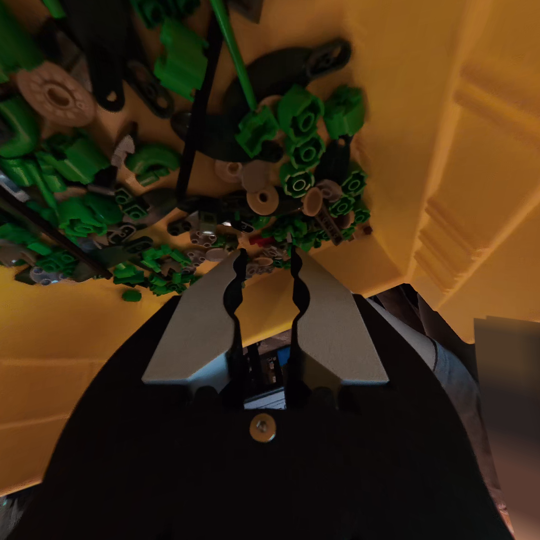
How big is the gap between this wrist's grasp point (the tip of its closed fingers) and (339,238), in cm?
5.1

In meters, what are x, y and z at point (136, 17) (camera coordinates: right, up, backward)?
(-0.036, 0.069, -0.062)

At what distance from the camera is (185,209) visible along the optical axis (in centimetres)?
11.5

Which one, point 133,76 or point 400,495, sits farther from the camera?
point 133,76

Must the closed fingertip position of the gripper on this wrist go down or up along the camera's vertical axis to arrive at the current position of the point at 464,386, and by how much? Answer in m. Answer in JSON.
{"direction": "down", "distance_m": 0.147}

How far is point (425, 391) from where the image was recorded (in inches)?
2.38

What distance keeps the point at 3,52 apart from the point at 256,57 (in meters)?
0.065

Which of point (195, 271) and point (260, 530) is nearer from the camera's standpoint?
point (260, 530)

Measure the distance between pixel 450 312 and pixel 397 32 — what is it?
13.5 cm

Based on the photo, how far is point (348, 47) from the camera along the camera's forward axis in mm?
75

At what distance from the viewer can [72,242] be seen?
105mm

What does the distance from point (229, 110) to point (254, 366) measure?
69.7cm

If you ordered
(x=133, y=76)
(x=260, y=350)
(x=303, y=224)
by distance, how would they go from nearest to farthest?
1. (x=133, y=76)
2. (x=303, y=224)
3. (x=260, y=350)

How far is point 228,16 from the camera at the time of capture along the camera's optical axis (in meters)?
0.061

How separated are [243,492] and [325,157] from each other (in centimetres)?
12.4

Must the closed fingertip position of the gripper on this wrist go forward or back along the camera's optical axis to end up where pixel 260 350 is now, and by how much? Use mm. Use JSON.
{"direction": "forward", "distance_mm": 2723}

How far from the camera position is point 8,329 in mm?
108

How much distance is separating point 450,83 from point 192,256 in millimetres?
135

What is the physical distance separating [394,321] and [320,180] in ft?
0.779

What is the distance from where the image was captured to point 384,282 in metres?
0.170

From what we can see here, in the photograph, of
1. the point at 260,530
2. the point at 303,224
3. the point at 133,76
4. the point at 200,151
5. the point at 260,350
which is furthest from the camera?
the point at 260,350

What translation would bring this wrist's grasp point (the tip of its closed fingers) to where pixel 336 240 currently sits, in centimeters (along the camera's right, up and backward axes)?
(4.8, 0.7, -0.8)

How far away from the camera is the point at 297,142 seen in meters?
0.093

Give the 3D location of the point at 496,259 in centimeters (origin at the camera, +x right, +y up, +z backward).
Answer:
(7.4, 0.4, -7.4)

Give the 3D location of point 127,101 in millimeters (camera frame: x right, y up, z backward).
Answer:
(-48, 56, -76)

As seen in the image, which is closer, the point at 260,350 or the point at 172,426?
the point at 172,426

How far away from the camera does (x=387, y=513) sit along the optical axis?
0.128 ft
